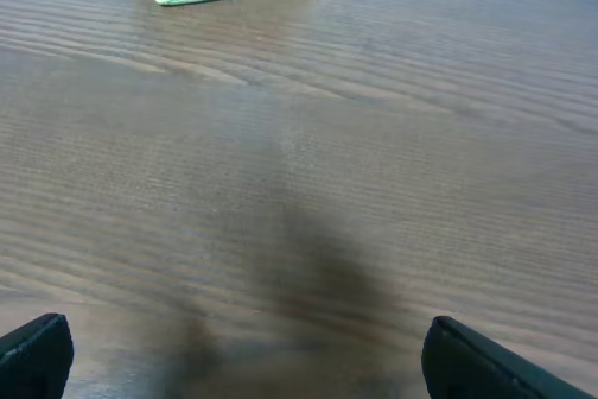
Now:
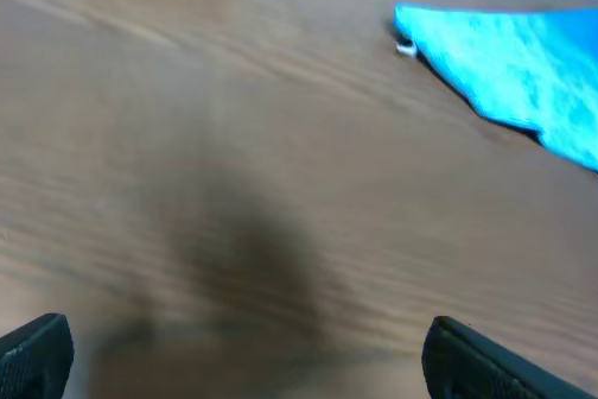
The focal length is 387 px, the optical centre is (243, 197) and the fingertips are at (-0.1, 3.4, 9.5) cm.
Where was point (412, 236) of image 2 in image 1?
[500, 245]
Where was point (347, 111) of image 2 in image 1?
[417, 123]
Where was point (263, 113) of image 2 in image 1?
[330, 135]
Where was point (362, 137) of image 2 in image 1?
[436, 148]
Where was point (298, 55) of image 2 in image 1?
[361, 74]
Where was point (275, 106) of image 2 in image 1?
[342, 127]
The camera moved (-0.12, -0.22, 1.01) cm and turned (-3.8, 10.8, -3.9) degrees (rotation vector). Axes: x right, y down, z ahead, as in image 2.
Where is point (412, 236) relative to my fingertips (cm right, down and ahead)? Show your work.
Match in image 1: (500, 245)
Lens distortion: small, but the shift is too small to rely on once the turn is undone
Depth ≈ 24.6 cm
Right of the camera = (x - centre x) · depth / focal length = (412 - 243) · 24.6 / 387 = 10.7 cm
Down from the camera = (y - centre y) · depth / focal length = (236 - 197) · 24.6 / 387 = 2.5 cm
Offset = (right, down, depth) - fingertips = (10.7, 2.5, 24.6) - (-0.1, 3.4, 9.5) = (10.8, -0.9, 15.1) cm
Between the fingers? no
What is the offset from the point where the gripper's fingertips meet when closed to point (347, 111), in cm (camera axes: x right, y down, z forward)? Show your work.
Match in image 1: (417, 123)
Lens distortion: small
Corrected for the turn = (417, 123) rotated by (3.8, -10.8, 3.9) degrees = (342, 111)
Shift in x = 342 - 347 = -5 px, too small to triangulate
Depth ≈ 28.8 cm
Right of the camera = (x - centre x) · depth / focal length = (347 - 243) · 28.8 / 387 = 7.7 cm
Down from the camera = (y - centre y) · depth / focal length = (111 - 197) · 28.8 / 387 = -6.4 cm
Offset = (right, down, depth) - fingertips = (7.7, -6.4, 28.8) - (-0.1, 3.4, 9.5) = (7.8, -9.8, 19.3) cm
Between the fingers? no
